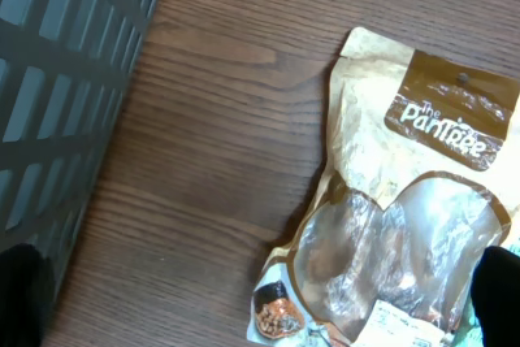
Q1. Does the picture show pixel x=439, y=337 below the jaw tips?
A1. yes

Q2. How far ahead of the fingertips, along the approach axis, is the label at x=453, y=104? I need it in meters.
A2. roughly 0.170 m

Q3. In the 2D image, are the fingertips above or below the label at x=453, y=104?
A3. below

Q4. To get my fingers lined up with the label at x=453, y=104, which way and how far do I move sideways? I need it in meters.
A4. right: 0.128 m

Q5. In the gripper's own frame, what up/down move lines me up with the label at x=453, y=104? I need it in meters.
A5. down: 0.034 m

